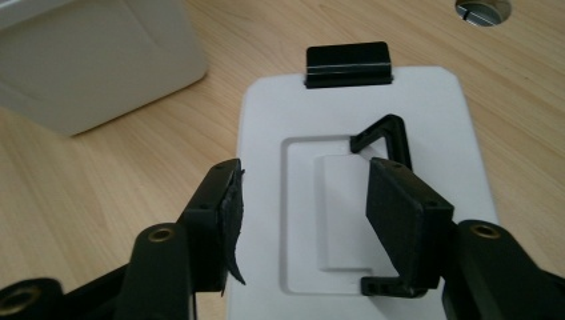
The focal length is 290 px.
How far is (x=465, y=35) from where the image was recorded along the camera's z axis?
0.882 ft

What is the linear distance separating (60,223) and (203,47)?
8.31 inches

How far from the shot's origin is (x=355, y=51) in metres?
0.225

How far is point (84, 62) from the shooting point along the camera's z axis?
21.5 centimetres

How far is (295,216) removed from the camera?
0.205m

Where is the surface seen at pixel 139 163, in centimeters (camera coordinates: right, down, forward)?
(-12.9, 0.3, 26.0)

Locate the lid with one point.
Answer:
(267,120)

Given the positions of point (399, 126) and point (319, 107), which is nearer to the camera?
point (399, 126)

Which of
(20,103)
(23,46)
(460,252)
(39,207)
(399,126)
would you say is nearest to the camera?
(460,252)

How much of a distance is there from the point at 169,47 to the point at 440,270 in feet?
0.794

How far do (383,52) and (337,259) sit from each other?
15.5cm

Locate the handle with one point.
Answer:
[388, 131]

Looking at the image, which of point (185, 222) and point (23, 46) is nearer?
point (185, 222)

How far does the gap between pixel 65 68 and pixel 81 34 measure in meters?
0.034

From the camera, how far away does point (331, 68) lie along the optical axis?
224 mm

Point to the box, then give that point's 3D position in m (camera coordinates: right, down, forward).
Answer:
[100,60], at (-0.138, -0.076, 0.220)

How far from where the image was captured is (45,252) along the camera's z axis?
23.9 cm

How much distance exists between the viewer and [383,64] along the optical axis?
217 mm

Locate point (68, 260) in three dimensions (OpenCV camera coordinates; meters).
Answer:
(-0.174, 0.082, 0.235)

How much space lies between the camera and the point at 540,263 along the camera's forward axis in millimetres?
195
